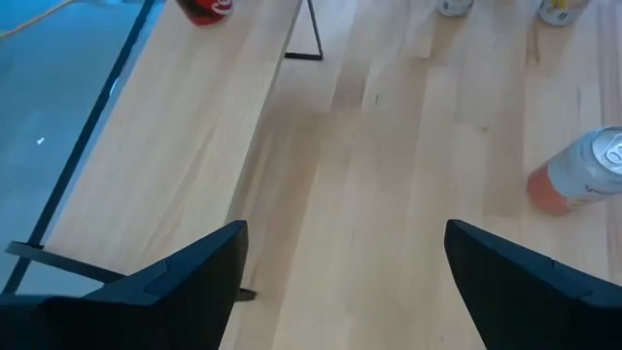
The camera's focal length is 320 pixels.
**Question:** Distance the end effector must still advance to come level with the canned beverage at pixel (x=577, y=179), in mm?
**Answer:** 205 mm.

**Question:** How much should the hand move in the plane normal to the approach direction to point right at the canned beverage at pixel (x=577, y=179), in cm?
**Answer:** 26.0 cm to the right and 5.5 cm down.

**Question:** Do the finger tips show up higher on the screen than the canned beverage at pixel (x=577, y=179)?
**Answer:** No.

